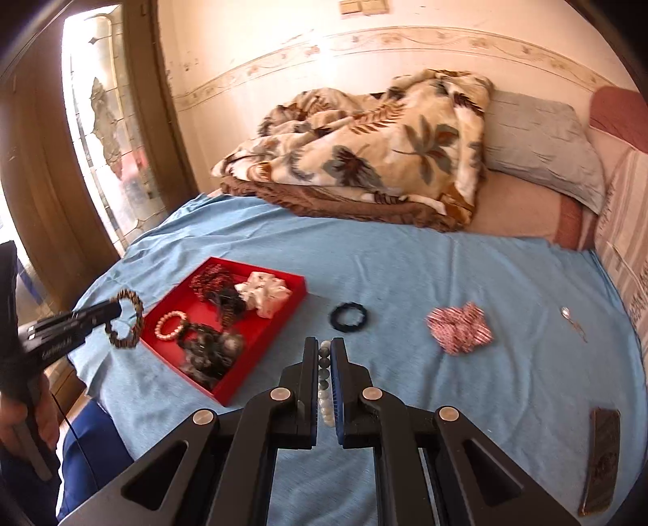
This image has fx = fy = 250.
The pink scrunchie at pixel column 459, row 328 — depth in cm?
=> About 28.9 centimetres from the camera.
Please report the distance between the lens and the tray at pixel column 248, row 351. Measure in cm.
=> It's roughly 30.3 centimetres from the lens.
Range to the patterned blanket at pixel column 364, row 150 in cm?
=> The depth is 50.0 centimetres.
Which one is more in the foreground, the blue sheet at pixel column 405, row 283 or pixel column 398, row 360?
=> Looks like pixel column 398, row 360.
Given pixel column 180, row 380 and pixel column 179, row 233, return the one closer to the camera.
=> Pixel column 180, row 380 is closer to the camera.
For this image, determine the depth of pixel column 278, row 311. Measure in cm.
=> Pixel column 278, row 311 sits about 35.2 centimetres away.
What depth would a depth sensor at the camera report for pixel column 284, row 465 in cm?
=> It's roughly 20.7 centimetres from the lens.
